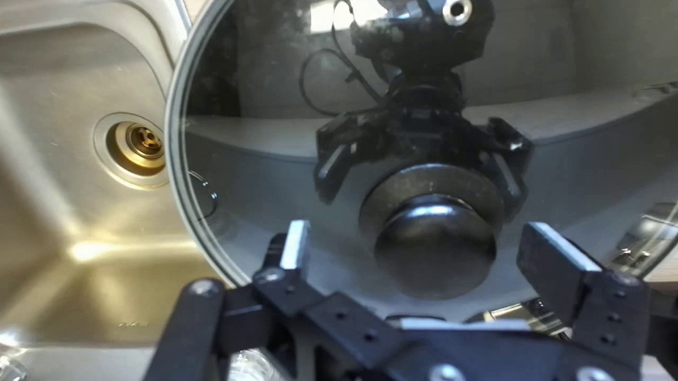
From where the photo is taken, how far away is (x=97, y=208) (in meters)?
0.621

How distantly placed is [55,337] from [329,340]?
597 mm

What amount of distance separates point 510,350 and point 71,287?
685 mm

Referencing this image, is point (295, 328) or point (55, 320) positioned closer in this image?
point (295, 328)

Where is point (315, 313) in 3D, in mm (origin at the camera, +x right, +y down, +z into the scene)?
(-6, 29, 92)

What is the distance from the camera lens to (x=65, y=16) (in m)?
0.275

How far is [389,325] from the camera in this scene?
3.47 inches

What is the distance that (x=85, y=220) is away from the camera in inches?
24.99

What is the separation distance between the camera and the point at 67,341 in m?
0.513

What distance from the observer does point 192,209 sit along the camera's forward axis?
0.221 m

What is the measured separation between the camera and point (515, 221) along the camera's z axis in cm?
22.1

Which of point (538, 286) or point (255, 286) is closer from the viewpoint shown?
point (255, 286)

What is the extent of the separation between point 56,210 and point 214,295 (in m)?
0.654

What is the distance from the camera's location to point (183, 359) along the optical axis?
0.083m

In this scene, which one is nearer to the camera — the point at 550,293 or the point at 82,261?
the point at 550,293

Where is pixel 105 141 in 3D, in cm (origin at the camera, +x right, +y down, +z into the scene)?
(-33.4, -7.2, 55.3)

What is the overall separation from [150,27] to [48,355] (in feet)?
1.616
